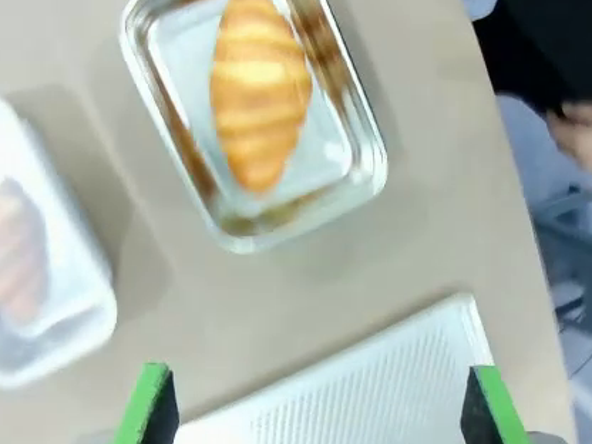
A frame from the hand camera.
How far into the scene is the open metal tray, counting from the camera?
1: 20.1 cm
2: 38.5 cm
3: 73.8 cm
2
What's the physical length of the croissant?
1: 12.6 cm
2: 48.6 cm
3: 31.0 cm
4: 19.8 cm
1
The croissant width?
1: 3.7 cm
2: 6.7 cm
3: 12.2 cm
2
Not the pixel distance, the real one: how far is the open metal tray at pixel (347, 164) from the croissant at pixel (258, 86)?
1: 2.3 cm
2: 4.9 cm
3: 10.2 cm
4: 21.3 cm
3
